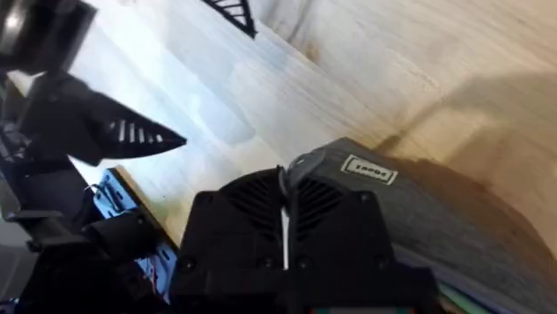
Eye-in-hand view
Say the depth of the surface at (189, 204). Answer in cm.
approx. 39.2 centimetres
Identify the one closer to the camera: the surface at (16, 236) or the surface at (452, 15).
the surface at (452, 15)
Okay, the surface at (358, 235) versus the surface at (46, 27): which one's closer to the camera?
the surface at (358, 235)
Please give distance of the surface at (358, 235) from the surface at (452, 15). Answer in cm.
approx. 19.4 centimetres
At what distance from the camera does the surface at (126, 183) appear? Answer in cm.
approx. 44.9 centimetres
